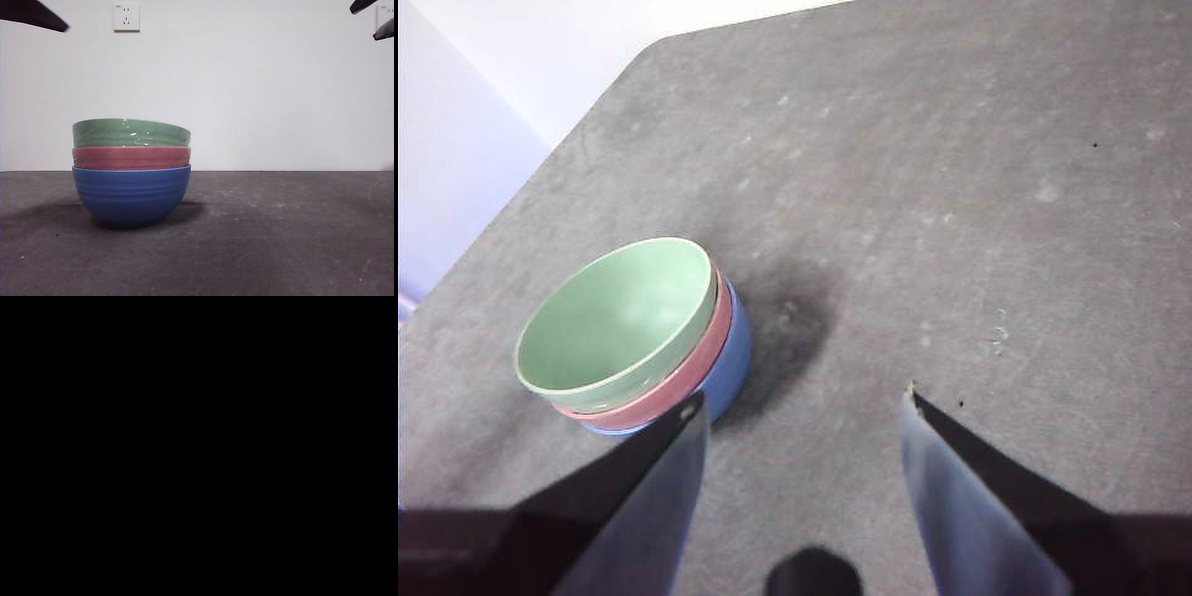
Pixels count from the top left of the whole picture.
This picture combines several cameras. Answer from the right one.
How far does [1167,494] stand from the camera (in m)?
0.288

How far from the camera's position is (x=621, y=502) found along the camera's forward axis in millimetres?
83

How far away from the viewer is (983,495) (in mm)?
89

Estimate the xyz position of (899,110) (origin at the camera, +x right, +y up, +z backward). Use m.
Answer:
(0.096, 0.192, -0.577)

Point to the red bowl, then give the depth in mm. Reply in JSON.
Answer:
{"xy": [689, 373], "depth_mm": 365}

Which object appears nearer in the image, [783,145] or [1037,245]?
[1037,245]

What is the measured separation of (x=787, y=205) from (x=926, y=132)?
0.501 feet

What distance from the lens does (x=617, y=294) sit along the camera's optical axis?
1.551 ft

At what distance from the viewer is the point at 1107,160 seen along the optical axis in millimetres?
428

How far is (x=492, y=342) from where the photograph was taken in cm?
64.4

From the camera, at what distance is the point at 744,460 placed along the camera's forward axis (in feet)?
1.345

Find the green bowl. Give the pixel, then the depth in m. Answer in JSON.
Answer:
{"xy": [615, 317], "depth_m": 0.475}

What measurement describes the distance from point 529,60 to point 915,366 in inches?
40.56

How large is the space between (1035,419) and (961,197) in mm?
203

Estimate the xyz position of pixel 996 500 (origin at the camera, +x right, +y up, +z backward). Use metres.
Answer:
(0.029, -0.031, -0.084)

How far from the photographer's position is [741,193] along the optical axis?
24.06 inches

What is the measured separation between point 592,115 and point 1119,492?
90.2 cm

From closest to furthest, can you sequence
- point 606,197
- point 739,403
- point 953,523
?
point 953,523 → point 739,403 → point 606,197
